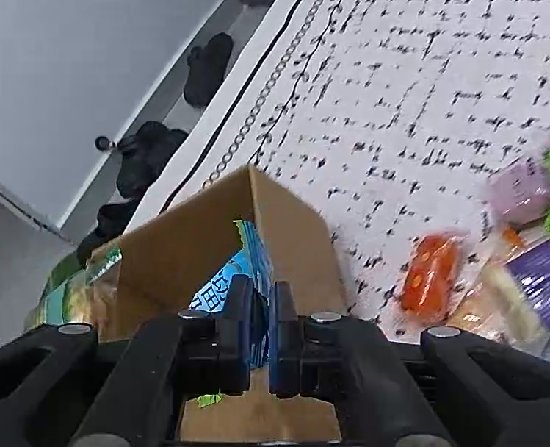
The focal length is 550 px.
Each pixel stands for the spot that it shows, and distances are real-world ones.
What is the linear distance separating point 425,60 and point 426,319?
21.8 cm

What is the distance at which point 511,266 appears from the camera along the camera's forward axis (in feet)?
0.833

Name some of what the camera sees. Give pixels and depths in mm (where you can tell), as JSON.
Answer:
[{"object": "box", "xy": [283, 240], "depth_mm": 305}, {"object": "thin blue packet", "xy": [243, 265]}]

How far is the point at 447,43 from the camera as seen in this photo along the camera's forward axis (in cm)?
40.8

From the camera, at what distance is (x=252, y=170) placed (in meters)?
0.316

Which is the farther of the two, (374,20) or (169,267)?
(374,20)

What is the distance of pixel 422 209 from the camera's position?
1.161ft

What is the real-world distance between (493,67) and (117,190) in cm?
124.1

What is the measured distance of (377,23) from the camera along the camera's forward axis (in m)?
0.463

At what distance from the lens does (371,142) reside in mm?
405

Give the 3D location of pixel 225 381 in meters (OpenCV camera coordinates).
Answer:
(-0.009, 0.029, 0.098)

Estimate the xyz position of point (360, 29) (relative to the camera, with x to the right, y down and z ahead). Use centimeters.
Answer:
(8.0, -17.6, 47.5)

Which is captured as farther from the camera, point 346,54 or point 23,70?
point 23,70

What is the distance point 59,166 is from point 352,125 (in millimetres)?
1140

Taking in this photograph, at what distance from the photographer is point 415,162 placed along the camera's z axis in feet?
1.233

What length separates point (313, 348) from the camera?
0.101 metres

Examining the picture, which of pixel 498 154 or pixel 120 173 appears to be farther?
pixel 120 173
